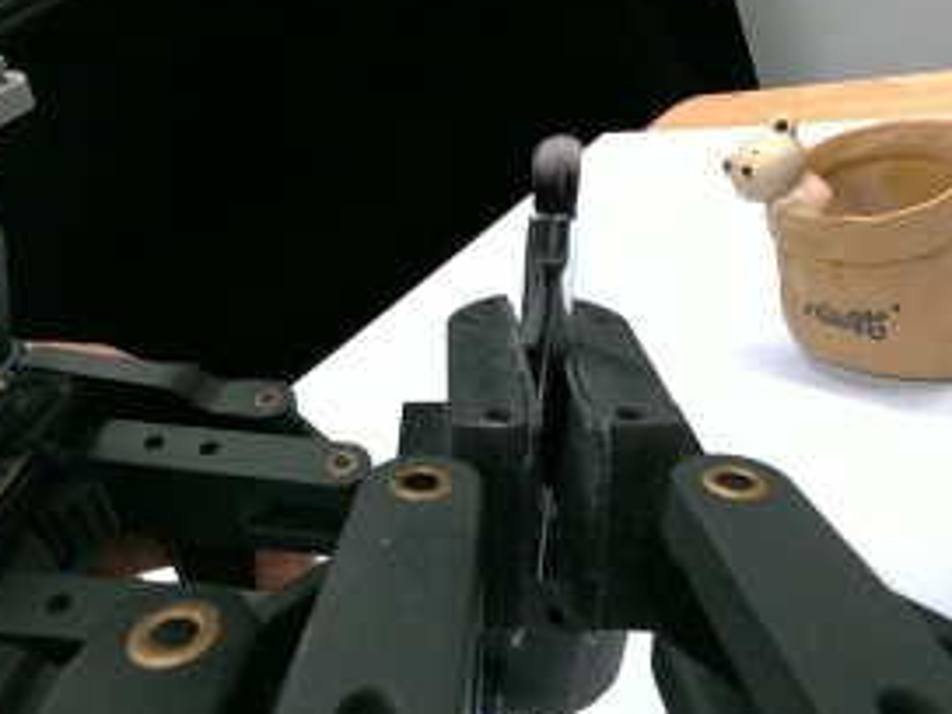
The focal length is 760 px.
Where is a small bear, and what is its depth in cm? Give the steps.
Location: (771, 176)
Endpoints: (755, 136), (791, 208)
Apparent size = sqrt((791 - 755)**2 + (208 - 136)**2) = 80 px
True size ~ 2.9 cm
Depth = focal length * true size / apparent size = 760 * 2.9 / 80 = 27.6 cm
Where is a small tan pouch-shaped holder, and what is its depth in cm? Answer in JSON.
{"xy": [901, 267], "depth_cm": 25.8}
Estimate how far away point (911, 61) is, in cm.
143.0
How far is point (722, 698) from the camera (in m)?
0.063
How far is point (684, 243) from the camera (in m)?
0.455
